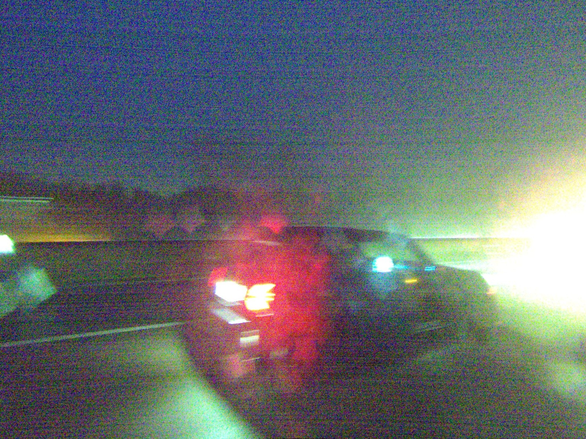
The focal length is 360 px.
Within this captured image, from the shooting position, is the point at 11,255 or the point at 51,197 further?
the point at 51,197

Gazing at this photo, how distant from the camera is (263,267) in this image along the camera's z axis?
421 cm

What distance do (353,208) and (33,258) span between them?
43770 millimetres

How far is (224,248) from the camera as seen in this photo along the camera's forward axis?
3.30 metres

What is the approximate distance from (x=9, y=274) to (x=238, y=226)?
24.7 ft

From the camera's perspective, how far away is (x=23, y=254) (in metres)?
8.38

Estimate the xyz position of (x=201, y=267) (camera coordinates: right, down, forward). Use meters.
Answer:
(-0.82, 0.42, 3.26)

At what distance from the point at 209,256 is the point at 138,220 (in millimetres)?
692

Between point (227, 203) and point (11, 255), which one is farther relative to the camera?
point (227, 203)

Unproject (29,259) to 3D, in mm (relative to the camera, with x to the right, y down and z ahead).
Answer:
(-5987, 885, 8417)

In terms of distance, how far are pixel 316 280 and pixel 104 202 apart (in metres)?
20.6

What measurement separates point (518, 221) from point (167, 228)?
640 inches

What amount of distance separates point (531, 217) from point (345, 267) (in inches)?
554

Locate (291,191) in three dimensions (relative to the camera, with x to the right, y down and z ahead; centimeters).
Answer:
(-18, -333, 4545)

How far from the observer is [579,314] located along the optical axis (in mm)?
5884

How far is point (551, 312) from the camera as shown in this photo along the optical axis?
6.10 metres

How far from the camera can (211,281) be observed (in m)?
2.99

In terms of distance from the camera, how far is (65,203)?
65.5 feet

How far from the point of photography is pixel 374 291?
3.59 meters

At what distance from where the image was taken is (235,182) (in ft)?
134

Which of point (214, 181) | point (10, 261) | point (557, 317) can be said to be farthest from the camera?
point (214, 181)

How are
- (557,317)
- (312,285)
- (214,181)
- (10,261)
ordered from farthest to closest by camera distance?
1. (214,181)
2. (10,261)
3. (557,317)
4. (312,285)

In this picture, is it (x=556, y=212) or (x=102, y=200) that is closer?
(x=556, y=212)
